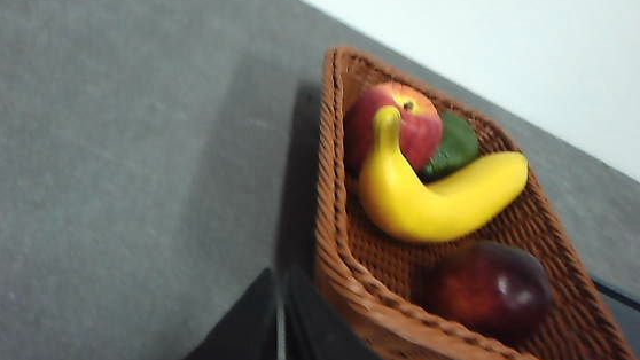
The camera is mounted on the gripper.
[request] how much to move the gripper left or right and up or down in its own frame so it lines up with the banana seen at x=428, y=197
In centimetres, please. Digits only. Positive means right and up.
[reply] 9.2, -6.8
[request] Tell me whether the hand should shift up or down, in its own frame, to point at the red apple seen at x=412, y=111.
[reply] down
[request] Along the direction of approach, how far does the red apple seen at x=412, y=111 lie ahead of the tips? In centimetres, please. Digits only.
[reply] 25.0
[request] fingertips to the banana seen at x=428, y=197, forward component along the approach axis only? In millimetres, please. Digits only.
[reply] 194
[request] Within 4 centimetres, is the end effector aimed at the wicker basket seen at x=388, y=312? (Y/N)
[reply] N
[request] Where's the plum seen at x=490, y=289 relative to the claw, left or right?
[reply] right
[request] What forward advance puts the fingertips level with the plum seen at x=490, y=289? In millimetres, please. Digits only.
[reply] 131
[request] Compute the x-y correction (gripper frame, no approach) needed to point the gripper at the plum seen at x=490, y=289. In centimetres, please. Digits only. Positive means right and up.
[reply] 11.0, -9.2
